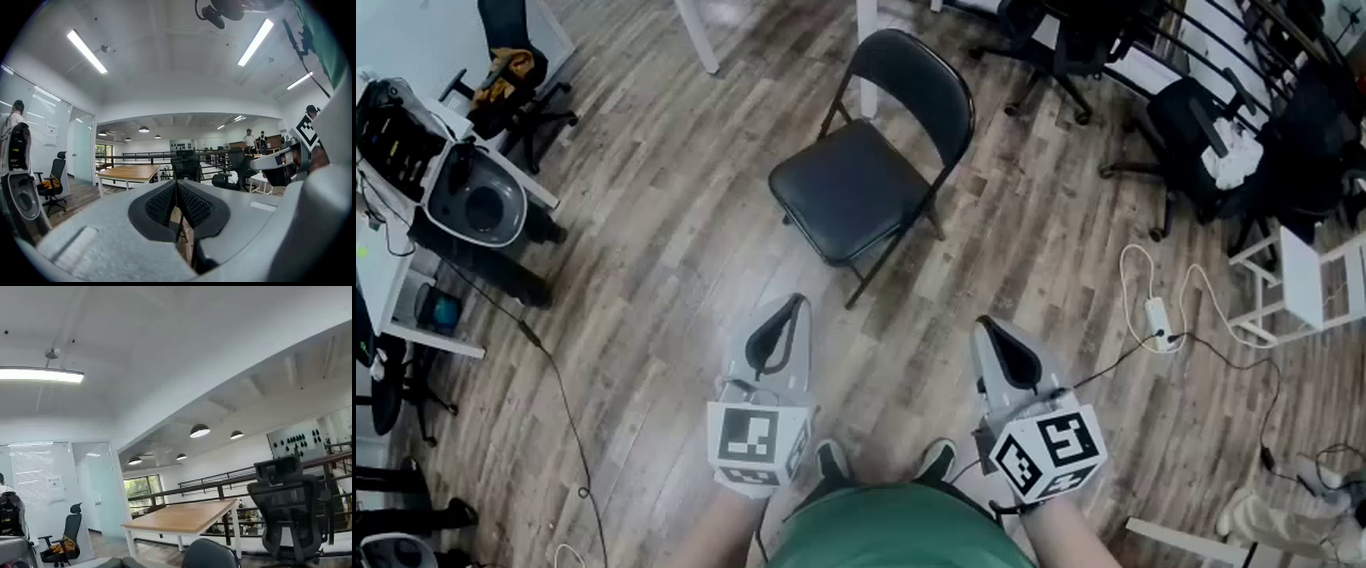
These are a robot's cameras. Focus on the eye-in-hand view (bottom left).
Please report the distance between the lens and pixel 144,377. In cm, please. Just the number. 323.0
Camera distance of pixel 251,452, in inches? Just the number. 259.1
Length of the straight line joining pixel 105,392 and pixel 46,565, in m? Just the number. 3.955
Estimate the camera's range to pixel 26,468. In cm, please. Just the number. 188.1
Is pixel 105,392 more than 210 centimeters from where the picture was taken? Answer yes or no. yes
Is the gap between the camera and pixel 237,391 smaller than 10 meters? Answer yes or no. yes
